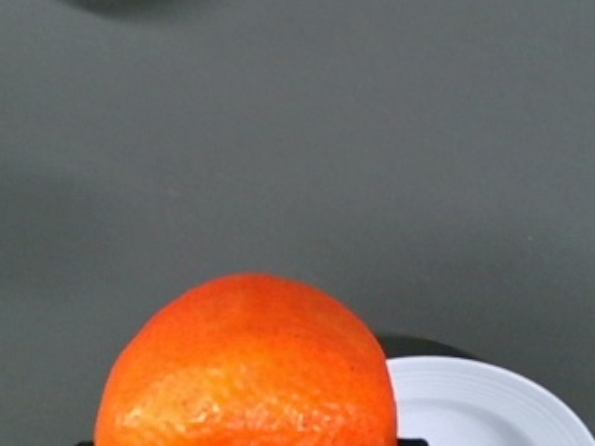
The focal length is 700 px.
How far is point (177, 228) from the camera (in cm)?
38.8
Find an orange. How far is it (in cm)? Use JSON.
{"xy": [246, 419], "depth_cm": 12.8}
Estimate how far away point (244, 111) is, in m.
0.36
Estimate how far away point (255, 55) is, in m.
0.35
